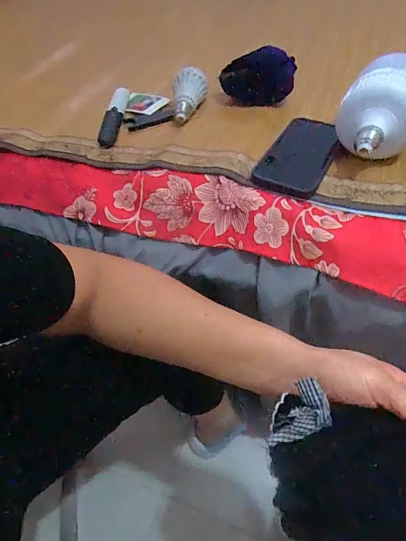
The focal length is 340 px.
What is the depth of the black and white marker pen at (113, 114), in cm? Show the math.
Opposite edges: (123, 87), (103, 148)
Actual span across the line of sight ≈ 10.0 cm
Apparent span = sqrt((123 - 103)^2 + (148 - 87)^2) = 64 px
Depth = focal length * actual span / apparent span = 340 * 10.0 / 64 = 53.1 cm
